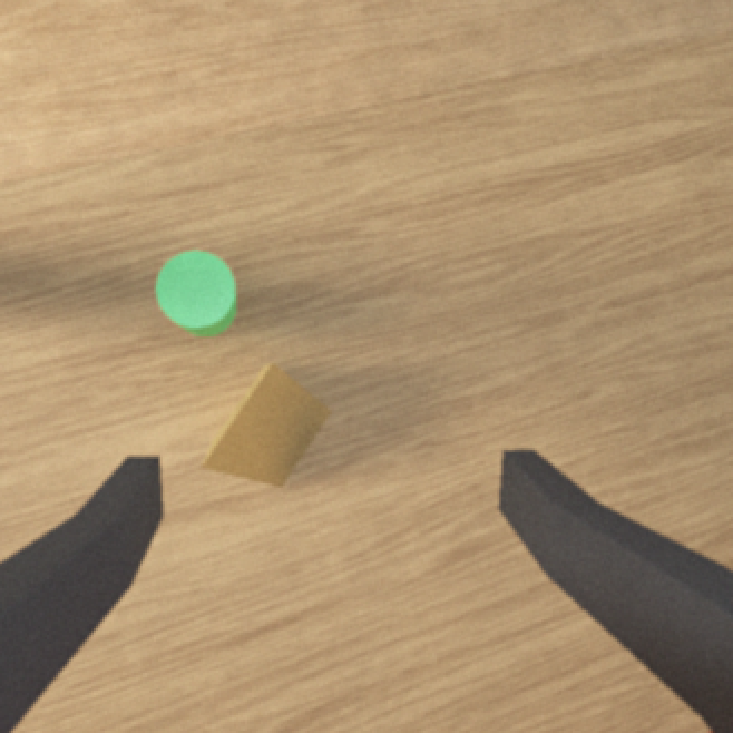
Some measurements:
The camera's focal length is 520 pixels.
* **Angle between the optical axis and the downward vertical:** 14°
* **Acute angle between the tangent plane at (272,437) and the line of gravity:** 30°
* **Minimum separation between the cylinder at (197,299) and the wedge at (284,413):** 0.04 m
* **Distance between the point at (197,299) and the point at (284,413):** 0.09 m
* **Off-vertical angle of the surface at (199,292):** 90°
